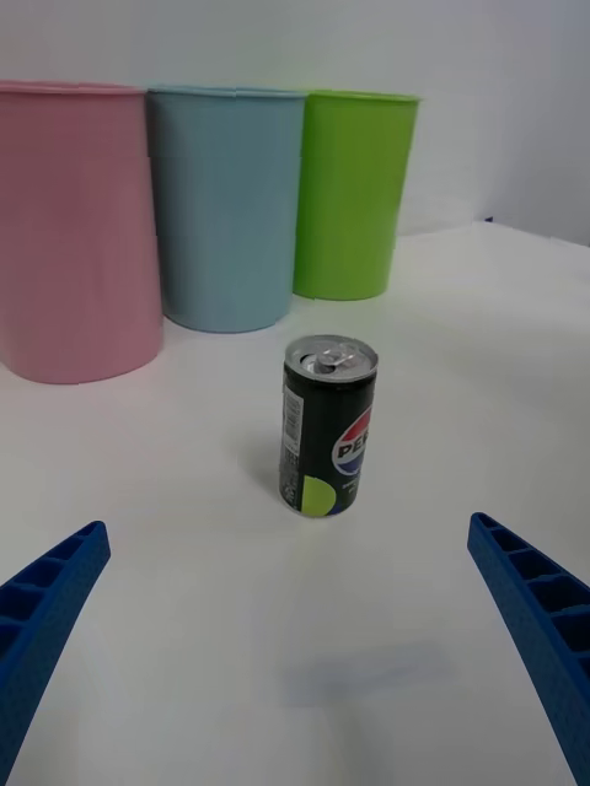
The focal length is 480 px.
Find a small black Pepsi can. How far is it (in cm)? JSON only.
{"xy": [327, 428], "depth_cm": 26.5}
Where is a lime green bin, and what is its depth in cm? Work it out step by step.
Pixel: (353, 189)
Endpoints: (345, 300), (362, 93)
Span in pixels = √((362 - 345)² + (300 - 93)²) = 208 px
Actual span ≈ 22.1 cm
Distance = focal length × actual span / span in pixels = 480 × 22.1 / 208 = 51.0 cm
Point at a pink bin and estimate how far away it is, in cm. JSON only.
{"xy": [70, 229], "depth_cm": 35.8}
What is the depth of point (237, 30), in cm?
52.3
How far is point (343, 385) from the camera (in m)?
0.252
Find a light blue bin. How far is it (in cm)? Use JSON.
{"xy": [229, 205], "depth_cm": 44.5}
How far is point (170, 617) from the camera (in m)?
0.243
